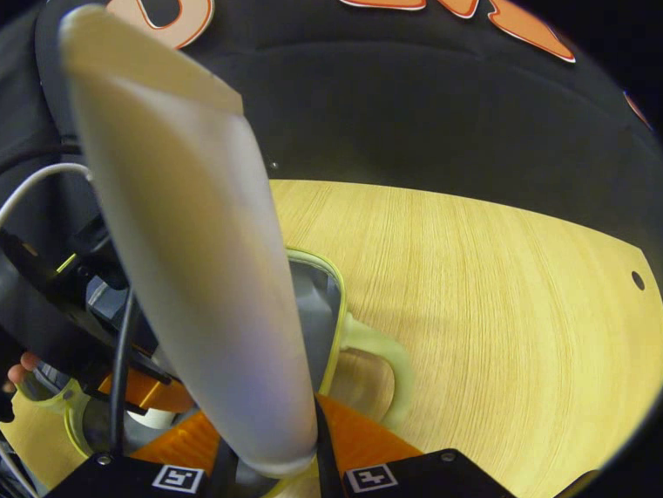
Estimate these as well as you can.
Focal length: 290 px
**So how far away from us is the suitcase seen at column 321, row 303 in this picture?
(A) 10.8 inches
(B) 4.4 inches
(C) 6.9 inches
(D) 2.8 inches**
A

**Give me the depth of the pale tube seen at column 186, row 252.
(A) 3.7 inches
(B) 2.3 inches**
B

**What distance separates the spot at column 141, row 176 from the camera?
(A) 2.0 inches
(B) 1.3 inches**
A

**depth from camera for the spot at column 287, row 378
(A) 0.8 inches
(B) 1.6 inches
(C) 5.9 inches
(D) 3.1 inches**
D

**Can you tell how far the spot at column 229, row 423 is from the camera?
(A) 4.7 inches
(B) 2.8 inches
(C) 1.7 inches
(D) 1.1 inches**
B

**How far does the camera sit from the spot at column 198, row 433?
(A) 3.3 inches
(B) 1.6 inches**
A

**What is the direct line distance between the spot at column 327, row 456 and the suitcase seen at column 321, row 303?
(A) 4.1 inches
(B) 7.8 inches
(C) 2.1 inches
(D) 1.1 inches**
B

**How far does the pale tube seen at column 186, row 252 sit from the spot at column 313, row 436?
(A) 2.0 inches
(B) 0.5 inches
(C) 1.0 inches
(D) 3.8 inches**
D

